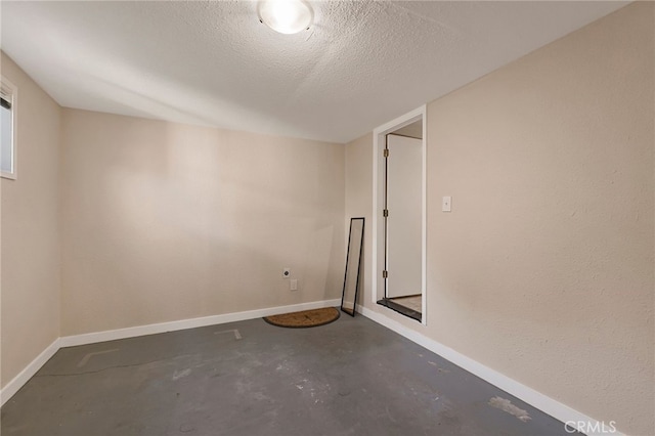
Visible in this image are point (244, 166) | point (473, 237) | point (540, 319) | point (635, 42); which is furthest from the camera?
point (244, 166)

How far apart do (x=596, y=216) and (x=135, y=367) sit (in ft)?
11.1

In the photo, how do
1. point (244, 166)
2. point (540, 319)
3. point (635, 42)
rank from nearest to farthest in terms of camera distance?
point (635, 42)
point (540, 319)
point (244, 166)

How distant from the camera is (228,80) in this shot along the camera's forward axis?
220 cm

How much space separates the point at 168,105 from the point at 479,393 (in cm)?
350

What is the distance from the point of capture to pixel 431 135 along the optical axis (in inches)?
102

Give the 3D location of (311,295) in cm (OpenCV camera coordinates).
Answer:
(-22, 105, 382)

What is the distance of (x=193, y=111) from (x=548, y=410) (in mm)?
3656

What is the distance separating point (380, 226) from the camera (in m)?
3.45

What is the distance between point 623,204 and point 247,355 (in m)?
2.80

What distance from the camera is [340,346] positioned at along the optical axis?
8.86 ft

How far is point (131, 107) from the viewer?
2.72 m

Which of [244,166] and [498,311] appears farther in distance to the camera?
[244,166]

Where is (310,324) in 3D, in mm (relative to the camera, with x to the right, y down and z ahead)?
(-192, 1216, 3205)

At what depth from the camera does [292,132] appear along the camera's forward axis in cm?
350

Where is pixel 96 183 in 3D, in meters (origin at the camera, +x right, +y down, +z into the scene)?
(-2.30, -0.34, 2.81)

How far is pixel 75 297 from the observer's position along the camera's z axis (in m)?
2.76

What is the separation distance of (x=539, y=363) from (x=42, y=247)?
3839 mm

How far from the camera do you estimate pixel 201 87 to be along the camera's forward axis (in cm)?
231

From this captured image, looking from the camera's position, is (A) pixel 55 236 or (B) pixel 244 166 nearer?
(A) pixel 55 236

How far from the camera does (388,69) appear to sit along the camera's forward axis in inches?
80.4

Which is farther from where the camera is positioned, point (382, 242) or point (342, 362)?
point (382, 242)

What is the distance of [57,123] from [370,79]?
2895 millimetres
